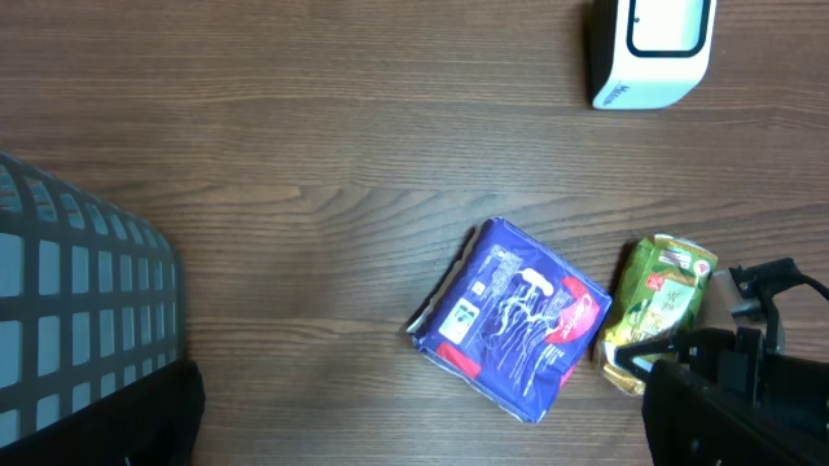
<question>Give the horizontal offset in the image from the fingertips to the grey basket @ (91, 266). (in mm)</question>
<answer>left 180 mm</answer>
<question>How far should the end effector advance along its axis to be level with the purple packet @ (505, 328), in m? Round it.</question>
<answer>0.20 m</answer>
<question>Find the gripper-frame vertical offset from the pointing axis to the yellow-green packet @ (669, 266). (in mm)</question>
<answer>down 116 mm</answer>
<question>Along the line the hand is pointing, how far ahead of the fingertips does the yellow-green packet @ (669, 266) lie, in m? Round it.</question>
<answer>0.25 m</answer>
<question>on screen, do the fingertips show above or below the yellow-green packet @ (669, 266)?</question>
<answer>below</answer>
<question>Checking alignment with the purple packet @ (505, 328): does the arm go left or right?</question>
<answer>right</answer>
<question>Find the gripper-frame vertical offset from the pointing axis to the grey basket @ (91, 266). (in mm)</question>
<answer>down 45 mm</answer>
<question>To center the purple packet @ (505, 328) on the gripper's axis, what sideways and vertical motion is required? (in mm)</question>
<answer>right 71 mm and down 143 mm</answer>
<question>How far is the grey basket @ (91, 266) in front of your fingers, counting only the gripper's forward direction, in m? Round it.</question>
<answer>0.13 m</answer>
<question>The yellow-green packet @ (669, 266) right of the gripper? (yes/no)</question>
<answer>yes</answer>
